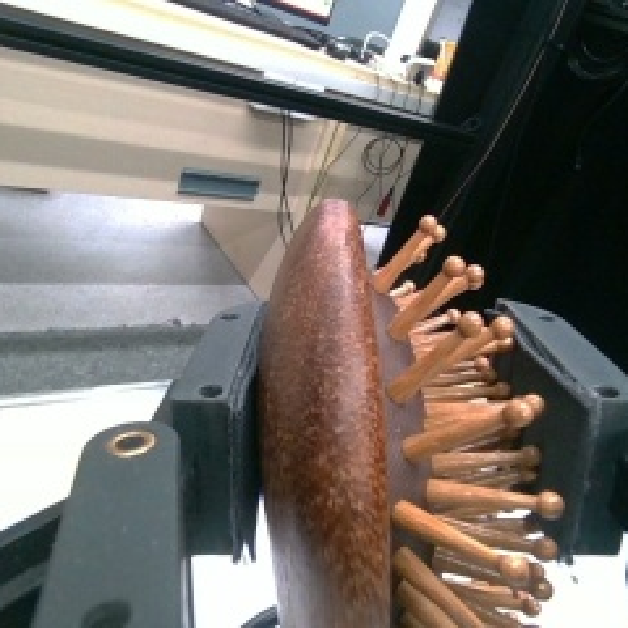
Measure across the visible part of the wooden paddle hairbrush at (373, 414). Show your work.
Real size ≈ 4.2 cm
Edges: (263, 416), (540, 411)
Size in the image = √((540 − 263)² + (416 − 411)²) = 277 px
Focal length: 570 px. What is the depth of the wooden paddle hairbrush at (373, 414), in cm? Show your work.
Distance = focal length × real size ÷ size in the image = 570 × 4.2 ÷ 277 = 8.6 cm
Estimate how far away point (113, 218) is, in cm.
185.0
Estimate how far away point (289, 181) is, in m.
1.499
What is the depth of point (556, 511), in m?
0.081
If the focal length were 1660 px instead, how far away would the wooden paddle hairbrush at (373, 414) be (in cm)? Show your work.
Distance = focal length × real size ÷ size in the image = 1660 × 4.2 ÷ 277 = 25.2 cm
